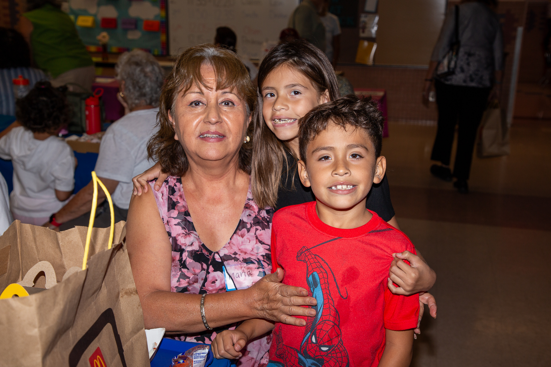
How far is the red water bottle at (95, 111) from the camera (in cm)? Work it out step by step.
Endpoints: (96, 88), (93, 133)
Real span ≈ 36.4 cm
Span in the image = √((96 - 93)² + (133 - 88)²) = 45 px
Focal length ≈ 420 px
Distance = focal length · real span / span in the image = 420 · 36.4 / 45 = 339.7 cm
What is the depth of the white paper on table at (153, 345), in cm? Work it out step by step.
Endpoints: (146, 329), (151, 360)
Real span ≈ 7.7 cm
Span in the image = √((151 - 146)² + (360 - 329)²) = 31 px
Distance = focal length · real span / span in the image = 420 · 7.7 / 31 = 104.3 cm
